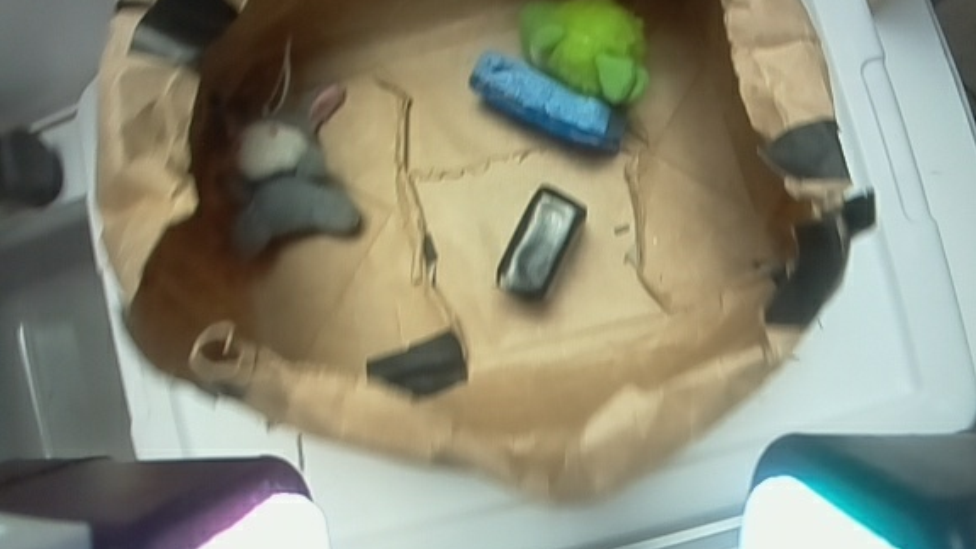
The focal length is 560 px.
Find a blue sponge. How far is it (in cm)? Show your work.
Pixel: (520, 90)
Opposite edges: (474, 68), (620, 140)
Apparent size = √((620 - 474)² + (140 - 68)²) = 163 px
Real size ≈ 7.5 cm
Depth = focal length × real size / apparent size = 560 × 7.5 / 163 = 25.8 cm
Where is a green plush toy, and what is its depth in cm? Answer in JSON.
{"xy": [584, 39], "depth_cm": 22.7}
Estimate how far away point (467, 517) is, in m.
0.27
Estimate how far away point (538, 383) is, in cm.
26.5
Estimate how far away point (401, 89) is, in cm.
28.0
